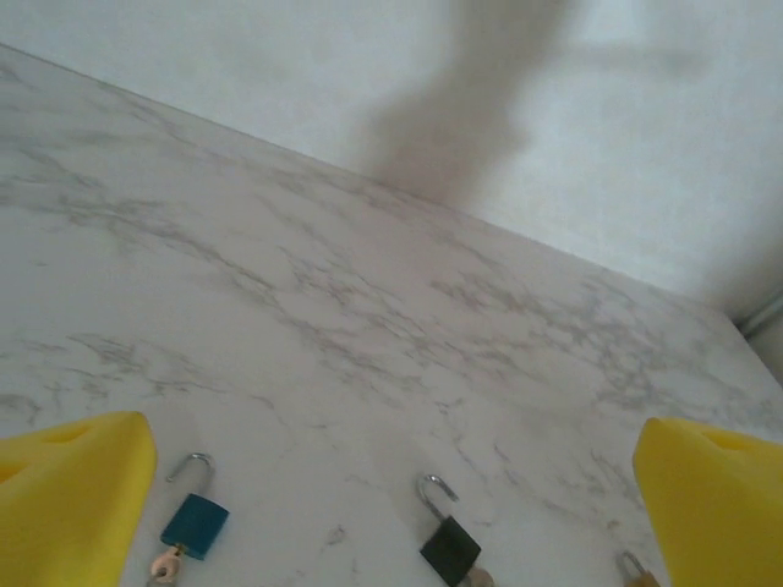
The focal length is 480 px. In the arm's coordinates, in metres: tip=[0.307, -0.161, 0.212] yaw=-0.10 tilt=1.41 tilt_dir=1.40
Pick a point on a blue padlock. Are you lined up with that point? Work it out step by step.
Blue padlock: pixel (193, 520)
Spot straight below the gripper: below the image
Error right in the image: about -0.028 m
Error up in the image: about 0.057 m
Image right, in the arm's axes = (cos(yaw), sin(yaw)) = (cos(-0.10), sin(-0.10)) = (0.995, -0.100)
Image up, in the arm's axes = (-sin(yaw), cos(yaw)) = (0.100, 0.995)
Move = error right * image right + error up * image up = -0.028 * (0.995, -0.100) + 0.057 * (0.100, 0.995) = (-0.022, 0.060) m
Goal = tip + move = (0.307, -0.161) + (-0.022, 0.060) = (0.285, -0.101) m
Distance to move = sqrt((-0.022)^2 + 0.060^2) = 0.064 m
Lined up (within 0.02 m)? 0.064 >= 0.02, so no
